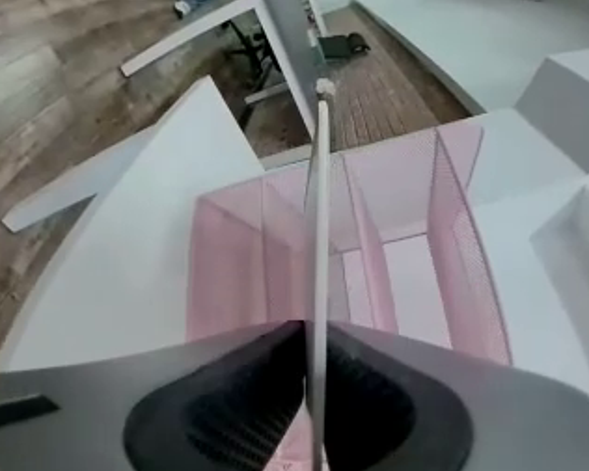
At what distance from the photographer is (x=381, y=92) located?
1570 millimetres

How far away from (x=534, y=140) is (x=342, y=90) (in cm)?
143.3

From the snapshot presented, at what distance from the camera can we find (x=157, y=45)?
95.2 centimetres

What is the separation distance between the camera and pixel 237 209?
279mm

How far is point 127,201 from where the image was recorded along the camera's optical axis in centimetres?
21.2

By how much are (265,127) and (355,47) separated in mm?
1181

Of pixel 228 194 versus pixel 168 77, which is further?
pixel 168 77

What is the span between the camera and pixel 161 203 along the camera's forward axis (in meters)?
0.248

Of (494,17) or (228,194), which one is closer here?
(228,194)

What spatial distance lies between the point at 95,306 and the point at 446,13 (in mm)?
2993

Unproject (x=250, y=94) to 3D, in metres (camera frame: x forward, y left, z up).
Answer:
(2.349, 0.417, 1.291)

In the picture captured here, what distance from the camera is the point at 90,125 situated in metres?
0.912

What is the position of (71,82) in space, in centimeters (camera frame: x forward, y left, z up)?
(81.8, 87.3, 54.7)

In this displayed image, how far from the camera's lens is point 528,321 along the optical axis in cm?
56.5

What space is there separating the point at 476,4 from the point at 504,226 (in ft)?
8.743

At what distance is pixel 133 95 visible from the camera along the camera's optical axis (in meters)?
1.125

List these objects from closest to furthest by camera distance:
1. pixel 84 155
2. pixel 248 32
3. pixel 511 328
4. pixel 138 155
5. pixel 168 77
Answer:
pixel 138 155 → pixel 511 328 → pixel 84 155 → pixel 168 77 → pixel 248 32
